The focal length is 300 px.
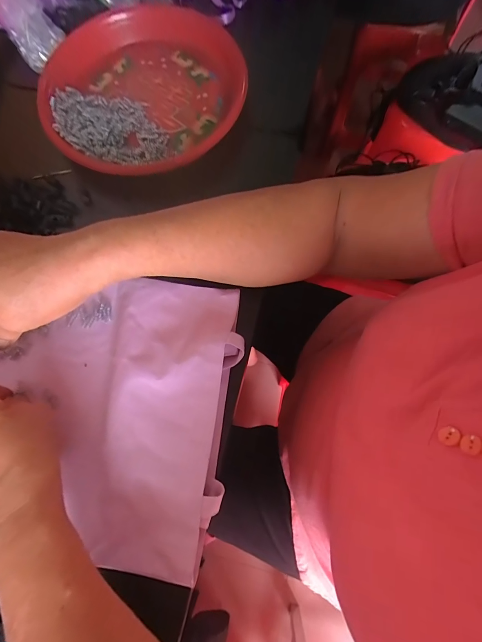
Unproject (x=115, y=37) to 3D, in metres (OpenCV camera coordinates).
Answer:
(-0.147, -0.334, 0.389)

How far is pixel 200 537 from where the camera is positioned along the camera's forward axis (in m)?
0.240

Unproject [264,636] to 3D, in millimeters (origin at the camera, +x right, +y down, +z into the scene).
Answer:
(69, 900, 814)

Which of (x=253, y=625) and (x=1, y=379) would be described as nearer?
(x=1, y=379)

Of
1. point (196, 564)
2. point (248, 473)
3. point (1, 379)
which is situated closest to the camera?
point (196, 564)

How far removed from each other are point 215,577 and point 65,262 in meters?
1.041

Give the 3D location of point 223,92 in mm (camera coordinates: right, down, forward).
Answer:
(-19, -271, 383)

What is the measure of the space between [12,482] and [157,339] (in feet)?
0.481

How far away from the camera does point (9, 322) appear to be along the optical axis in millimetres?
219

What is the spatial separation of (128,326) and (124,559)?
0.660 ft

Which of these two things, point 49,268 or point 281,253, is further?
point 281,253

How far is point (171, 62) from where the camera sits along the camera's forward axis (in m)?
0.408

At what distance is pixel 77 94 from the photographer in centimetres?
39.4

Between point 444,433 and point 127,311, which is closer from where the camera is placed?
point 444,433

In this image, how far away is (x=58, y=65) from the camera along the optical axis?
1.342ft

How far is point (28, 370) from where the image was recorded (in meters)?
0.308

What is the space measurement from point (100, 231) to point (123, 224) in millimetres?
17

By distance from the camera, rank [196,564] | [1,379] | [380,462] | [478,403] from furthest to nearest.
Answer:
1. [1,379]
2. [196,564]
3. [380,462]
4. [478,403]

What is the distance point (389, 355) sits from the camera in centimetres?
22.7

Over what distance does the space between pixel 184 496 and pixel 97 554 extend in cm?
8.9

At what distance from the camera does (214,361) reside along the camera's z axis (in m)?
0.277

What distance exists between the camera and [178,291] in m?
0.317

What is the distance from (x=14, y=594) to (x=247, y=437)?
34.2 cm
